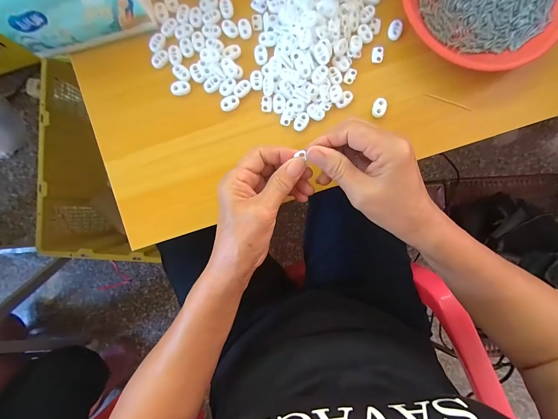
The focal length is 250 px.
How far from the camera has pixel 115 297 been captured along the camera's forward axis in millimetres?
825

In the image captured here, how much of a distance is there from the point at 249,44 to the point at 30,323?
3.521 ft

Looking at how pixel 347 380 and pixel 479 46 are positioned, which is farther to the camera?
pixel 479 46

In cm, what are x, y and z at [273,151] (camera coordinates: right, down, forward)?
(-0.5, -5.5, 24.2)

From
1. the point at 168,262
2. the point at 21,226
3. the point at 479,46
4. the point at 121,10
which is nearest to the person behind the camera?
the point at 121,10

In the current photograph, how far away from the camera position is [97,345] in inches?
32.27

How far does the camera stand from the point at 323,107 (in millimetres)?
302

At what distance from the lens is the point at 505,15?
298 millimetres

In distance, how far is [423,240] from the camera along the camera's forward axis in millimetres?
229

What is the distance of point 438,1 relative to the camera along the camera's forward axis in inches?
11.90

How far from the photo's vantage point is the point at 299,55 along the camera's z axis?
0.292 metres

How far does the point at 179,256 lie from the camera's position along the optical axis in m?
0.432

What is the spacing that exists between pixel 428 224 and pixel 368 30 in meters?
0.240

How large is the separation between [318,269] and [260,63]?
311mm

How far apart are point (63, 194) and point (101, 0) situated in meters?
0.532

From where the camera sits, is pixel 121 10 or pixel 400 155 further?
pixel 121 10

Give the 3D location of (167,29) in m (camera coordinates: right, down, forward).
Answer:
(-0.131, -0.211, 0.300)

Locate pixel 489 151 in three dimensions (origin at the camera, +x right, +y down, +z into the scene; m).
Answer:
(0.691, -0.191, 0.835)

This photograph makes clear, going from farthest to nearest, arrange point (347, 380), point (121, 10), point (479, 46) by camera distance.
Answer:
1. point (479, 46)
2. point (121, 10)
3. point (347, 380)

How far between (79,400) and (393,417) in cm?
68.1

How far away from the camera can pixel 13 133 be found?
798 mm

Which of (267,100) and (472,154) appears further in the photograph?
(472,154)

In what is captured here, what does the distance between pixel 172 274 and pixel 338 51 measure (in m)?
0.414
